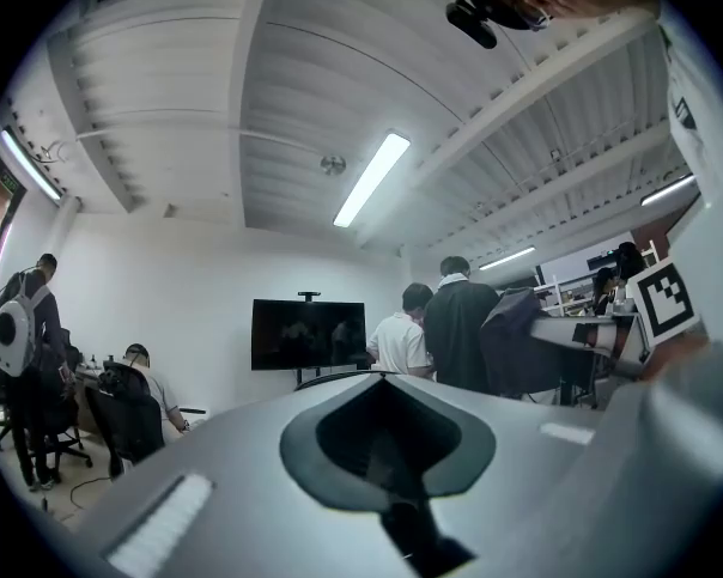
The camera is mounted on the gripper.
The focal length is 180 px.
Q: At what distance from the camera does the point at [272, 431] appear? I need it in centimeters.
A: It's 5.1 centimeters away.
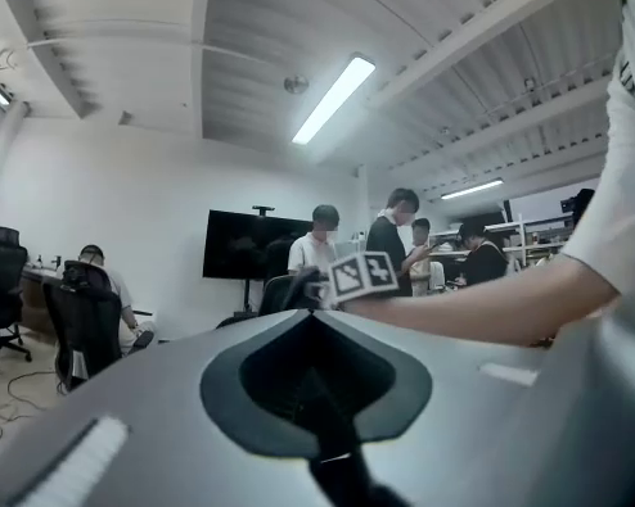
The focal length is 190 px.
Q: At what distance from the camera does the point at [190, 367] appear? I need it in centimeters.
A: It's 5.5 centimeters away.
